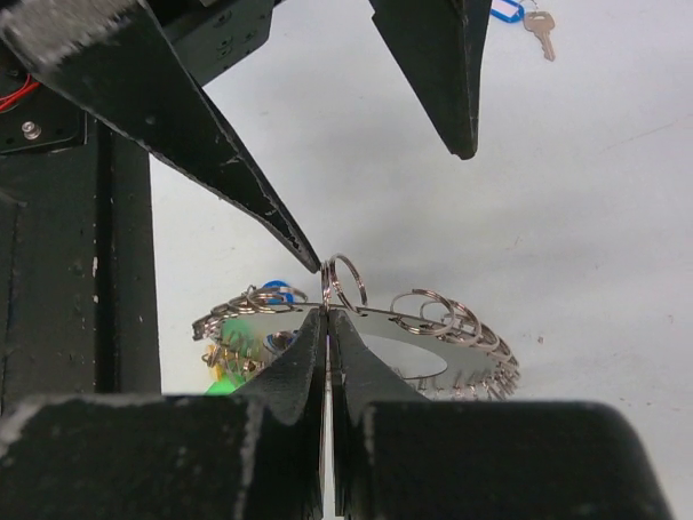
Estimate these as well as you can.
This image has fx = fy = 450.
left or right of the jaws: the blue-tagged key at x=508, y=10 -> right
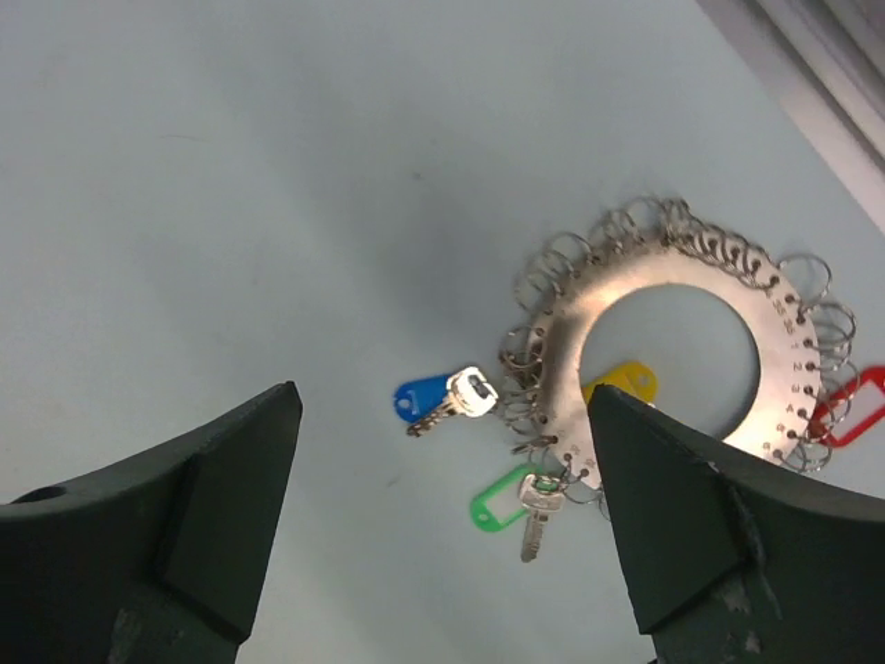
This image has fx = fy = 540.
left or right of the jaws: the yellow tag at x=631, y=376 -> right
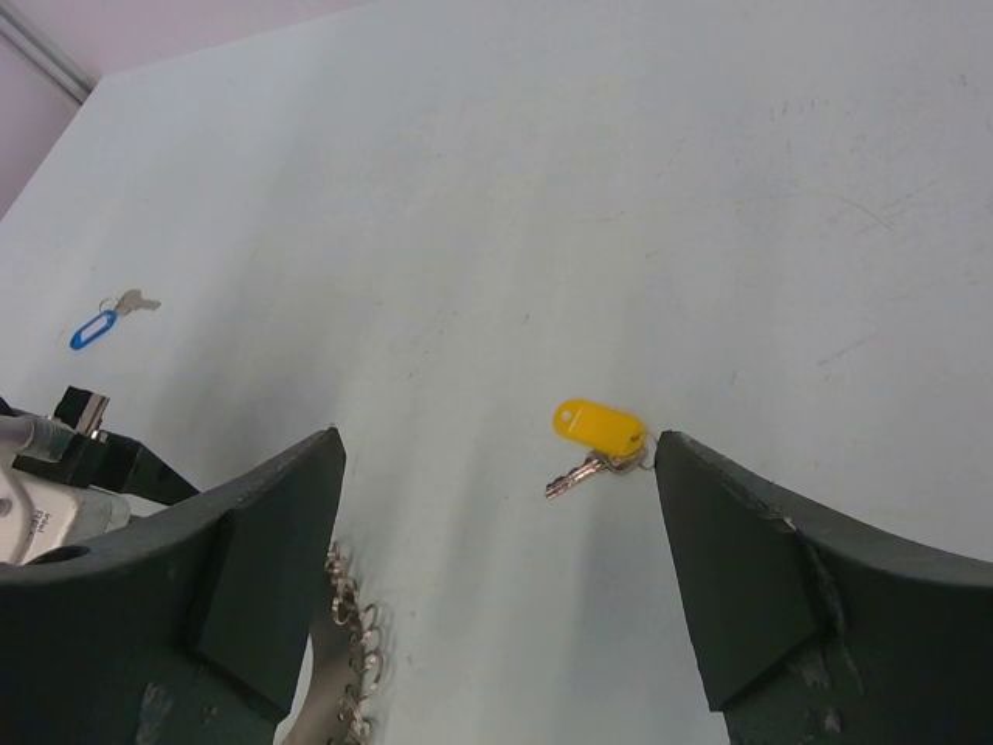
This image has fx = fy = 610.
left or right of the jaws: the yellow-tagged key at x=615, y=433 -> right
